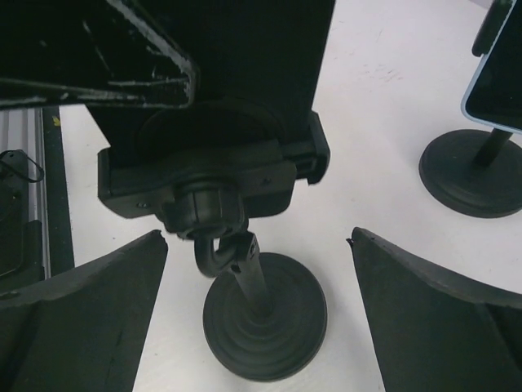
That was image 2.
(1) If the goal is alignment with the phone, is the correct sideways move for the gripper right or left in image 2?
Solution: right
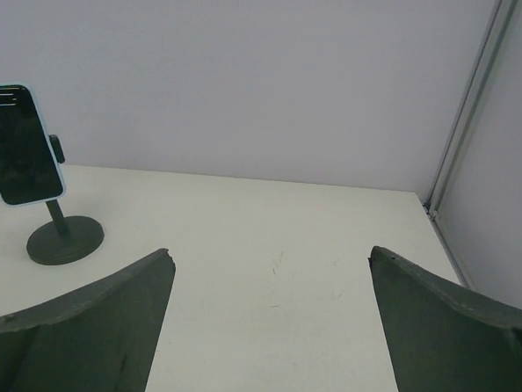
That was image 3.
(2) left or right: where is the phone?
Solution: left
